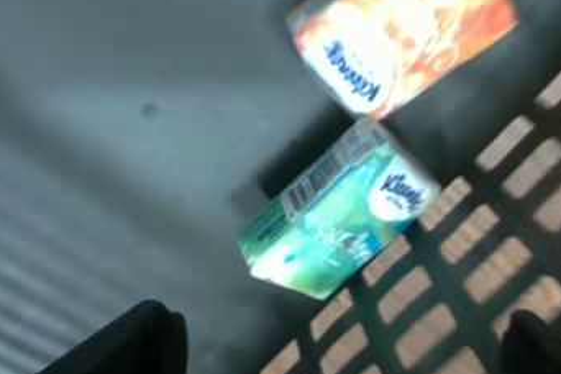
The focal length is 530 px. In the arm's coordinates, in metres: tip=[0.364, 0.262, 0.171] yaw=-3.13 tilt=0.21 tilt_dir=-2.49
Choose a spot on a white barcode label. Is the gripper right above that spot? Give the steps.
White barcode label: at (327, 169)
Going straight down, the gripper lands at: (280, 107)
Error right in the picture: about 0.018 m
Error up in the picture: about -0.020 m
Picture right, in the arm's axes = (cos(yaw), sin(yaw)) = (cos(-3.13), sin(-3.13)) = (-1.000, -0.012)
Picture up, in the arm's axes = (-sin(yaw), cos(yaw)) = (0.012, -1.000)
Move = error right * picture right + error up * picture up = 0.018 * (-1.000, -0.012) + (-0.020) * (0.012, -1.000) = (-0.018, 0.020) m
Target = tip + move = (0.364, 0.262) + (-0.018, 0.020) = (0.346, 0.282) m
Distance to move = sqrt((-0.018)^2 + 0.020^2) = 0.027 m
Lined up (within 0.02 m)? 0.027 >= 0.02, so no
